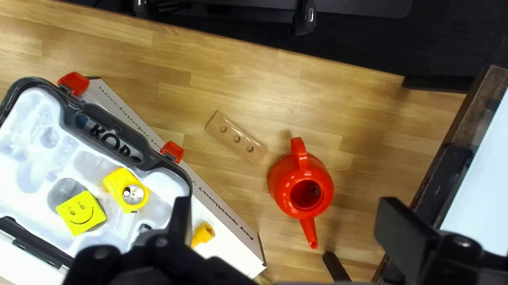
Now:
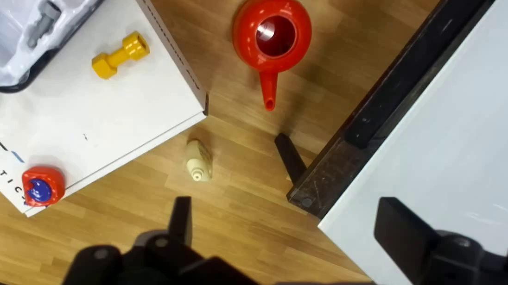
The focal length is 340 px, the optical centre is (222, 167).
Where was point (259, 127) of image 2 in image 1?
[306, 250]
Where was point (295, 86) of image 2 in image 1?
[330, 213]
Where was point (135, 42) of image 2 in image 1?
[204, 231]
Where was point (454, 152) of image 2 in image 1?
hidden
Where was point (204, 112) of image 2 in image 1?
[263, 263]
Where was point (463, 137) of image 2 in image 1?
hidden
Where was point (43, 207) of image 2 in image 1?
out of view
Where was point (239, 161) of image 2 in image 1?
[296, 280]
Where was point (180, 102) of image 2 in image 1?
[242, 260]
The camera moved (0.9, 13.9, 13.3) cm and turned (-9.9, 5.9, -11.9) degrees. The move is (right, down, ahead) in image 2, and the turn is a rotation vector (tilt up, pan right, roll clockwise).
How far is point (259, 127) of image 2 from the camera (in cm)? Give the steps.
Same point in image 1: (306, 250)
Lens distortion: small
Corrected for the turn = (306, 250) rotated by (9.9, -5.9, 11.9) degrees = (256, 200)
Parallax in y = 200 − 127 = 73 px
Pixels from centre = 200 − 167 = 33 px
Depth = (focal length × move down − pixels from centre × move ahead) / parallax = (340 × 13.9 − 33 × 13.3) / 73 = (4726 − 438.9) / 73 = 4287.1 / 73 = 58.7 cm
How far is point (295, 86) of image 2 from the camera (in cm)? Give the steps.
Same point in image 1: (330, 213)
Lens distortion: small
Corrected for the turn = (330, 213) rotated by (9.9, -5.9, 11.9) degrees = (286, 171)
Parallax in y = 171 − 86 = 85 px
Pixels from centre = 171 − 167 = 4 px
Depth = (focal length × move down − pixels from centre × move ahead) / parallax = (340 × 13.9 − 4 × 13.3) / 85 = (4726 − 53.2) / 85 = 4672.8 / 85 = 55.0 cm
